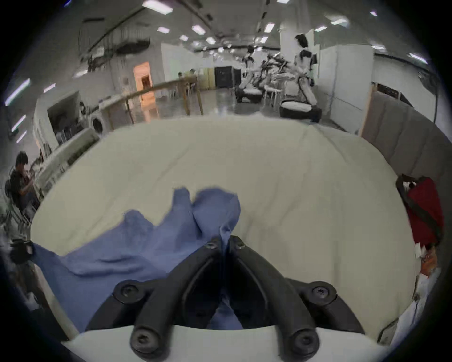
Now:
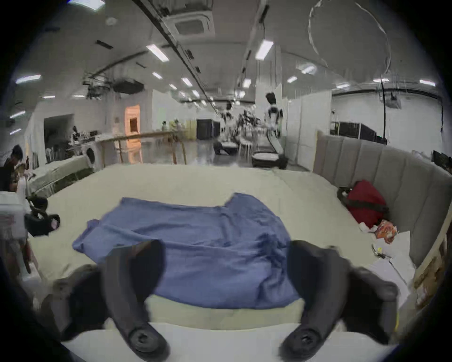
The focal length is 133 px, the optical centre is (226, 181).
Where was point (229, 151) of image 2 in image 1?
[252, 98]
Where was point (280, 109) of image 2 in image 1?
[313, 54]
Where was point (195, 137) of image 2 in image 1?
[214, 86]
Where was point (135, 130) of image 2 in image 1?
[148, 87]
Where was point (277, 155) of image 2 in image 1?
[309, 106]
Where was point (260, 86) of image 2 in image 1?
[285, 31]
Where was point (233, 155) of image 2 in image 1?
[258, 103]
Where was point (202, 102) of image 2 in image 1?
[219, 49]
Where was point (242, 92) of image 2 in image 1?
[264, 38]
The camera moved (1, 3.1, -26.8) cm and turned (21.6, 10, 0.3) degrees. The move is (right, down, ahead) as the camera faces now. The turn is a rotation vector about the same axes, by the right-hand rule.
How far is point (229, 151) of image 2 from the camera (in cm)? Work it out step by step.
In image 1: (252, 98)
Lens distortion: too large to triangulate
Depth by eye ~ 373.2 cm
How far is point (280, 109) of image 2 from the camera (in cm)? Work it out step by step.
In image 1: (313, 54)
Lens distortion: too large to triangulate
Depth by eye ~ 204.4 cm
